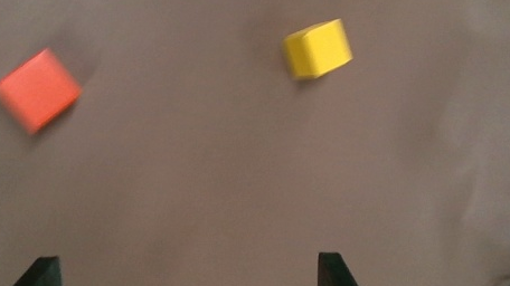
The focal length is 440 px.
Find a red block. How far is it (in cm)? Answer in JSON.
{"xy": [40, 88], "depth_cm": 36.9}
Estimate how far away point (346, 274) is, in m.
0.132
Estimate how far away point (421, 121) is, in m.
0.596
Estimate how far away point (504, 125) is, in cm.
66.2
